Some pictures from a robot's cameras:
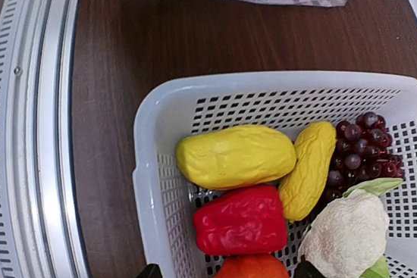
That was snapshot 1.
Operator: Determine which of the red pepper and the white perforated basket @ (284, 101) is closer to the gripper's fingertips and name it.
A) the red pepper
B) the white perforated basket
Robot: A
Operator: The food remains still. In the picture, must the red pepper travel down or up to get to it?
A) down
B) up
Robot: B
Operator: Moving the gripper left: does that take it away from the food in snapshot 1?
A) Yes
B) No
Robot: A
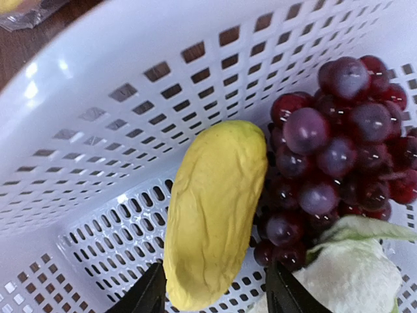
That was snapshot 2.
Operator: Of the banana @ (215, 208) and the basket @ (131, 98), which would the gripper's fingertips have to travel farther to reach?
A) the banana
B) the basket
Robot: B
